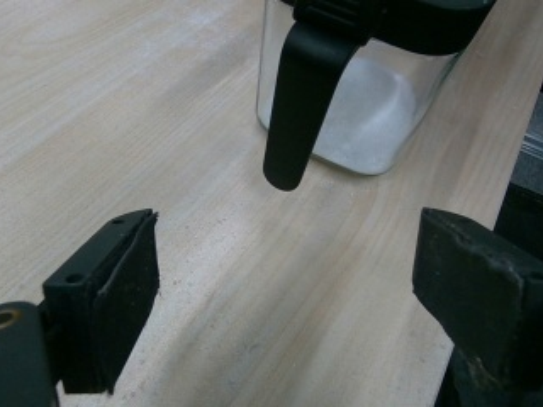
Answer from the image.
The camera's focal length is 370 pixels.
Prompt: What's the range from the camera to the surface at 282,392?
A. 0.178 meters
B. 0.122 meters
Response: B.

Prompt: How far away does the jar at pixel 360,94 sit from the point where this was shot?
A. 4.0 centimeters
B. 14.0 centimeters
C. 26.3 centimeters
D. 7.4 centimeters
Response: B.

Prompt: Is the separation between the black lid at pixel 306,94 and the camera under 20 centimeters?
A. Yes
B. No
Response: A.

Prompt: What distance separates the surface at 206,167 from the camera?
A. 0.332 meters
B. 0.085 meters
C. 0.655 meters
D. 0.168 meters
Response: D.

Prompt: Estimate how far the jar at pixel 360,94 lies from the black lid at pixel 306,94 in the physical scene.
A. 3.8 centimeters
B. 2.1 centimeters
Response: A.

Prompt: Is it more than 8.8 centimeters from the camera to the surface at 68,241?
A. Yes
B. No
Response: A.

